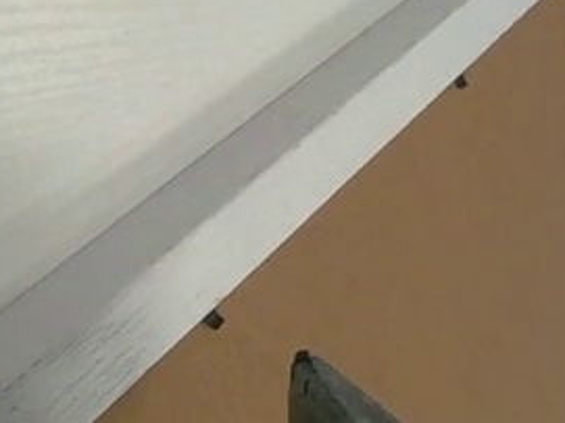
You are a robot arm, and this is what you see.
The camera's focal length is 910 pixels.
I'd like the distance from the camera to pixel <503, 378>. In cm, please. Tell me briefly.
From the lens, pixel <503, 378> is about 33.4 centimetres away.
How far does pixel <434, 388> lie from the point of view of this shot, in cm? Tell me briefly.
The camera is separated from pixel <434, 388> by 29.2 centimetres.
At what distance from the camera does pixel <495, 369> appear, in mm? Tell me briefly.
In camera coordinates, pixel <495, 369> has a depth of 327 millimetres.
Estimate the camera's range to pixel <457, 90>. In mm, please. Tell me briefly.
Along the camera's viewing axis, pixel <457, 90> is 295 millimetres out.
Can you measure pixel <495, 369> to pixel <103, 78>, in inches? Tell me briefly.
The vector from pixel <495, 369> to pixel <103, 78> has a length of 7.7 inches.
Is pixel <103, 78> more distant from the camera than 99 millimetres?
Yes.
